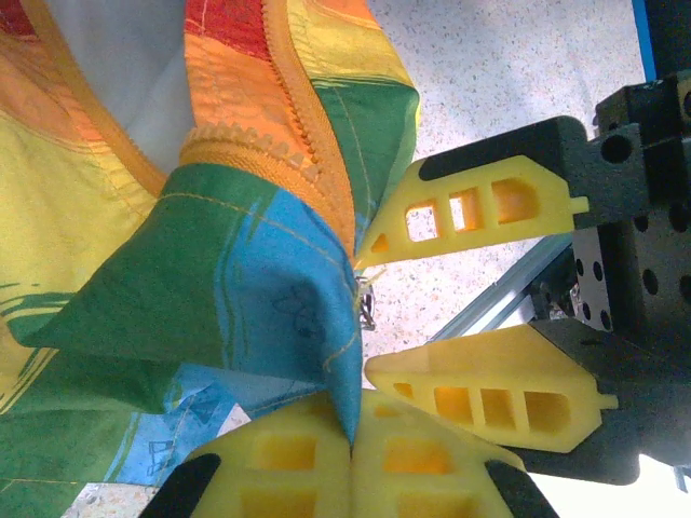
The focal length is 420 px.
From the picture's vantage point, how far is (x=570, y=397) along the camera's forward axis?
100 millimetres

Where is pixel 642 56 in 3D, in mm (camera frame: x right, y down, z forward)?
(364, -247, 509)

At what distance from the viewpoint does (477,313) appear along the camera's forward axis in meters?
0.325

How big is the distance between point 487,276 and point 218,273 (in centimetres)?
28.8

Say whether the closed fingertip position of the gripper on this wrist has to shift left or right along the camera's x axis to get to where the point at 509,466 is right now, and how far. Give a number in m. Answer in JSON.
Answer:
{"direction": "right", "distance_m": 0.023}

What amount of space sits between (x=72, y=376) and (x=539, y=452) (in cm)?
15.9

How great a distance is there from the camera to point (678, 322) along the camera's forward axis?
3.71 inches

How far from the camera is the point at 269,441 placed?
0.233 feet

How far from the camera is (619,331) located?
0.123 meters

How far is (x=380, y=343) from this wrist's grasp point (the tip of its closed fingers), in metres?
0.177

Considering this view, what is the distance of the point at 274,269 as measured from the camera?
0.255 feet

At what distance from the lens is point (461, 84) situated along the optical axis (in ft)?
1.032

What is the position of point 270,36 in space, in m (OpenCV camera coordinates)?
(-0.022, -0.065, 0.123)

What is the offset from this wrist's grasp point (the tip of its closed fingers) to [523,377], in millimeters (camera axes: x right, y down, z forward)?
(43, -4, 12)

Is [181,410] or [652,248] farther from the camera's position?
[181,410]

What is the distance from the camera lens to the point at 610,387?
0.314 ft

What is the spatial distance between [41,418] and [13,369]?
0.074 feet

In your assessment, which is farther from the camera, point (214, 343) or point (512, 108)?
point (512, 108)

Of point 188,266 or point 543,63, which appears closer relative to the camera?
point 188,266

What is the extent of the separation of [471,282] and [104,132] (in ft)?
0.837

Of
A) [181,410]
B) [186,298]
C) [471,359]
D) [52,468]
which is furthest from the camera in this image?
[181,410]

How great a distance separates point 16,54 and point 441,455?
0.199 meters

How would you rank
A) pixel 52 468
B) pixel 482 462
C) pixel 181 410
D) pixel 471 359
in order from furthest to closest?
pixel 181 410 → pixel 52 468 → pixel 471 359 → pixel 482 462

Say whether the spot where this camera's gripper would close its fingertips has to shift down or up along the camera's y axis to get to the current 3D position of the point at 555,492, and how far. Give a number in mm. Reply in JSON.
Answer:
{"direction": "down", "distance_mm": 186}

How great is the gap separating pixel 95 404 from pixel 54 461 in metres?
0.026

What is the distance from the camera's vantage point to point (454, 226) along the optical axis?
0.108m

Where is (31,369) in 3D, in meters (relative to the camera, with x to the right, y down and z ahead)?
(-0.113, 0.040, 0.150)
